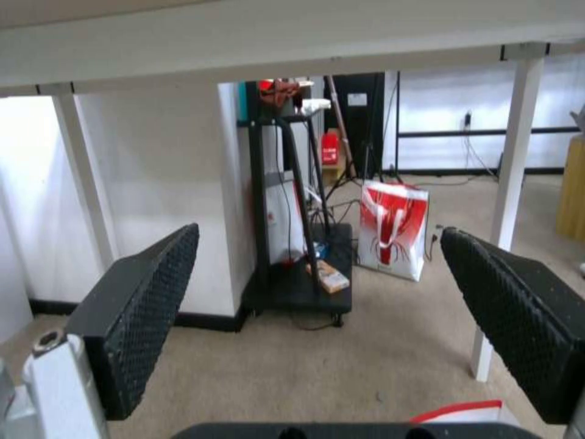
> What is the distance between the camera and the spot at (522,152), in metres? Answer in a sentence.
The depth of the spot at (522,152) is 0.669 m.
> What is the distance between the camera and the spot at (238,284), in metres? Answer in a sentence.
The depth of the spot at (238,284) is 1.073 m.
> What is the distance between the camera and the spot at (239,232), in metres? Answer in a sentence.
The depth of the spot at (239,232) is 1.066 m.
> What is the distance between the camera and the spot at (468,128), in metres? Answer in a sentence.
The depth of the spot at (468,128) is 2.613 m.
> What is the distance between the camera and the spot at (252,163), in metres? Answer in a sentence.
The depth of the spot at (252,163) is 1.021 m.
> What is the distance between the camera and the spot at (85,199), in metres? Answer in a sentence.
The depth of the spot at (85,199) is 0.908 m.
